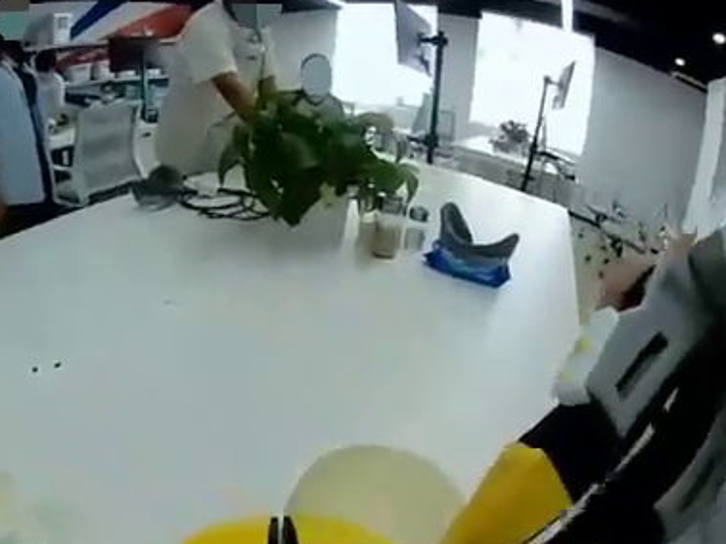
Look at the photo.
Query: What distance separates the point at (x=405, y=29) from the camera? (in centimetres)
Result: 182.6 cm
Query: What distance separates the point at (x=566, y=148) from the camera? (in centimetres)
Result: 468.7 cm
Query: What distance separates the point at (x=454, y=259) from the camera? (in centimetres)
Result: 80.8 cm
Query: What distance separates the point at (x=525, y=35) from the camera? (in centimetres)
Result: 451.4 cm
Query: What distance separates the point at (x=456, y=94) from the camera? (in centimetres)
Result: 526.4 cm
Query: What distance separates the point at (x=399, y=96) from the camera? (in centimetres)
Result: 524.9 cm
